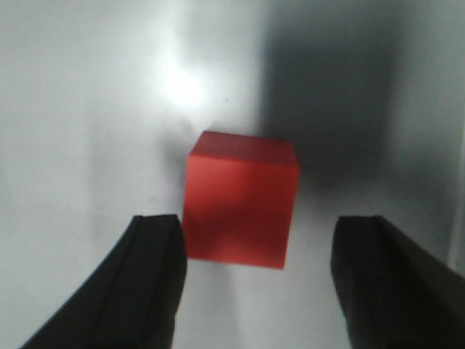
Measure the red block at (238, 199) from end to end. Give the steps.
True size ≈ 4.8 cm
Edge pixels: (231, 262), (247, 136)
Apparent size = √((247 − 231)² + (262 − 136)²) = 127 px
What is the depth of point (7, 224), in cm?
17.6
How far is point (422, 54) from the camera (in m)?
0.158
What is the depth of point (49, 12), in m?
0.157
